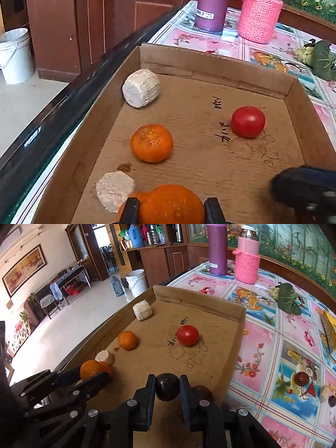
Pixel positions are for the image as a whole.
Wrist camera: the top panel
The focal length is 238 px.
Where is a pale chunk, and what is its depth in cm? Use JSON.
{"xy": [115, 191], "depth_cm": 15.1}
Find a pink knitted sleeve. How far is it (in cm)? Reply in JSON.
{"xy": [263, 0], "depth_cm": 37.0}
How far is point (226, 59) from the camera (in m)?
0.27
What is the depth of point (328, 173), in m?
0.14
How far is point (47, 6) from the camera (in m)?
1.16
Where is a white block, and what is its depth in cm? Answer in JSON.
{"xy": [141, 88], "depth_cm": 22.2}
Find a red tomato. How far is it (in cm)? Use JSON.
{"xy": [247, 122], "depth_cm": 21.1}
